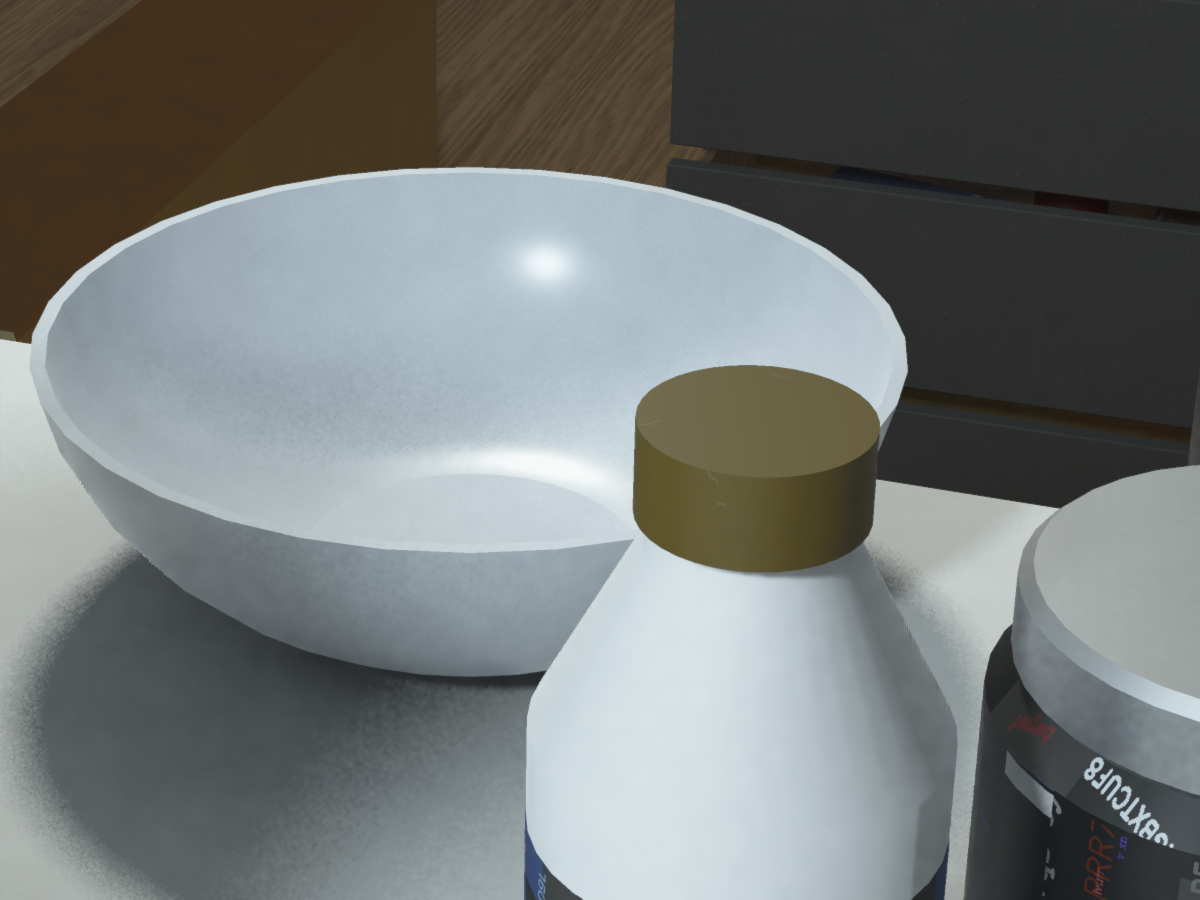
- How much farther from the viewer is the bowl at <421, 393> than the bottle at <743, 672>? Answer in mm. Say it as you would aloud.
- three hundred one millimetres
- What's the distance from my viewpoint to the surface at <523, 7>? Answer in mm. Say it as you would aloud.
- three thousand one hundred thirteen millimetres
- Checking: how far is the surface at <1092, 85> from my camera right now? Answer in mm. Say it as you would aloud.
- one thousand six hundred sixty millimetres
